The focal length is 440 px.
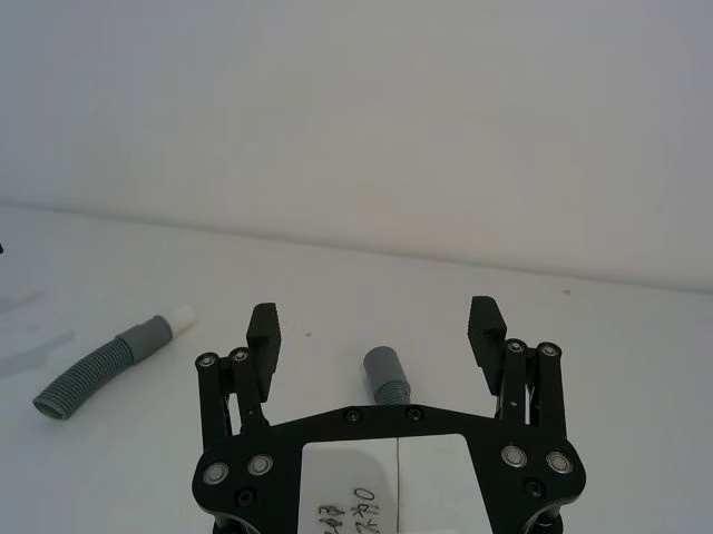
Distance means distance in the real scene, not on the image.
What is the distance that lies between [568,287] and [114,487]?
1.394 feet

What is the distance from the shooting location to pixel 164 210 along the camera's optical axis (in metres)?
0.521

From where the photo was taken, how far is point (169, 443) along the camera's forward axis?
28.2 cm

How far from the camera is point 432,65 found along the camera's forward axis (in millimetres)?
380

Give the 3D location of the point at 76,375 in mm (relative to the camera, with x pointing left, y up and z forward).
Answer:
(195, -75, 299)

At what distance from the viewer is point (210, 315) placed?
392 mm

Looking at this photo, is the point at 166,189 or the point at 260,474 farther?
the point at 166,189

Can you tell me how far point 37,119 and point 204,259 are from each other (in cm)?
24.5

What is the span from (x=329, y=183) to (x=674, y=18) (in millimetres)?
320

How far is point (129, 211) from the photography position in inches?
20.86

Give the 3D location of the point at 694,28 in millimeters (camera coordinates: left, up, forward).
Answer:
(-259, 185, 336)

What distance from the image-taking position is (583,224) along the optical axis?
1.441 ft

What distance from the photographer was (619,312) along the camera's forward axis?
16.62 inches

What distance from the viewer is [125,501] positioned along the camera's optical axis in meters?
0.250

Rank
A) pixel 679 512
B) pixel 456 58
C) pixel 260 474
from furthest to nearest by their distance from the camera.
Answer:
pixel 456 58 > pixel 679 512 > pixel 260 474

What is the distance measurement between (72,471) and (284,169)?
0.318 metres

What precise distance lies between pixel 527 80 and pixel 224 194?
329 mm

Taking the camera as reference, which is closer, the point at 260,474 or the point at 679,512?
the point at 260,474

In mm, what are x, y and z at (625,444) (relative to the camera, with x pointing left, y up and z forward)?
(-183, -122, 298)

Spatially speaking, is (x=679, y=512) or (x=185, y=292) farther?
(x=185, y=292)

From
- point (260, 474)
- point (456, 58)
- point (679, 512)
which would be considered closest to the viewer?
point (260, 474)

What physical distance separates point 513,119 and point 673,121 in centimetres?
13.4

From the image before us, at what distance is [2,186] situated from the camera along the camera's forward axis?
20.97 inches
